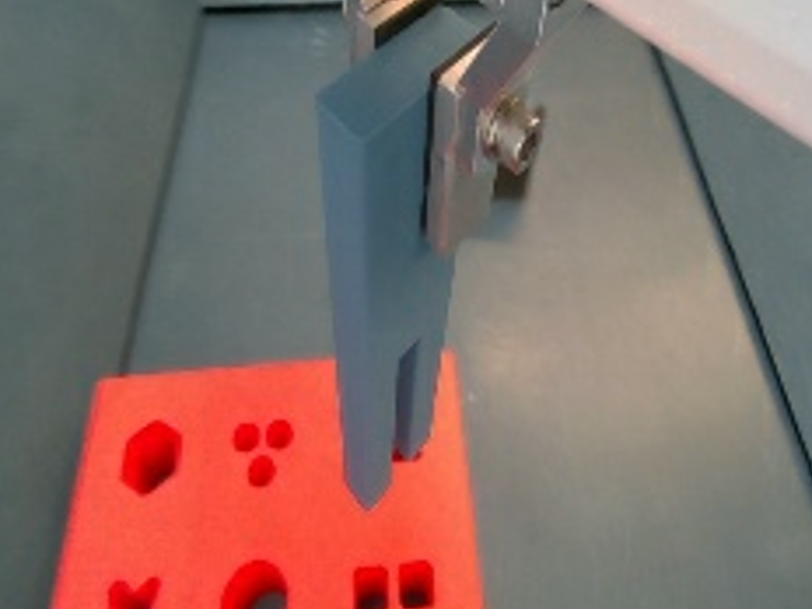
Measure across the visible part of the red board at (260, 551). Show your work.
Actual span ≈ 22.8 cm
Edge pixels: (64, 551), (474, 551)
Span in pixels = 474 - 64 = 410 px
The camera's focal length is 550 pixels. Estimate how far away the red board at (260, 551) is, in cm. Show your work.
Distance from the camera = focal length × actual span / span in pixels = 550 × 22.8 / 410 = 30.6 cm
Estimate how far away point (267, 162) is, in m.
0.51
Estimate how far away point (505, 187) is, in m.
0.49
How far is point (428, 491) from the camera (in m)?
0.32
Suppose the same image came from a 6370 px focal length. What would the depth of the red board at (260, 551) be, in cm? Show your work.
Distance from the camera = focal length × actual span / span in pixels = 6370 × 22.8 / 410 = 354.2 cm
